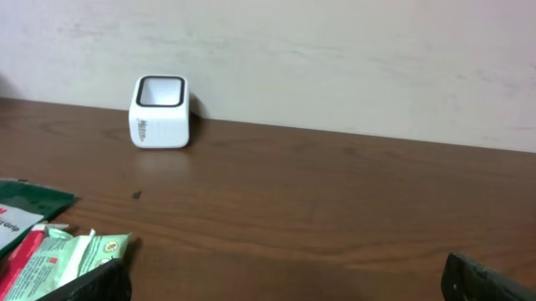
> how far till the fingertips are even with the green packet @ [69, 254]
0.141 m.
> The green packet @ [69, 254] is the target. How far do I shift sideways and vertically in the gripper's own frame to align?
Left 0.185 m, down 0.107 m.
